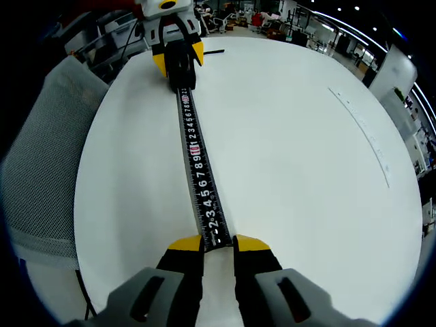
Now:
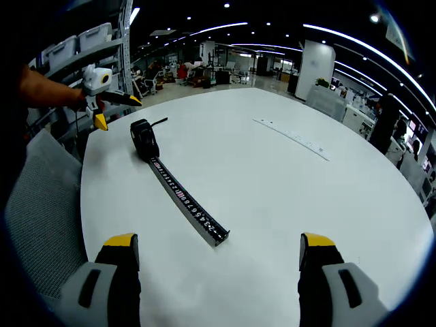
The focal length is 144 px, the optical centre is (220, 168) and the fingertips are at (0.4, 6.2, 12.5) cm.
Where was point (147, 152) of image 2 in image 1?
[179, 80]
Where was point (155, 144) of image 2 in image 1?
[192, 72]
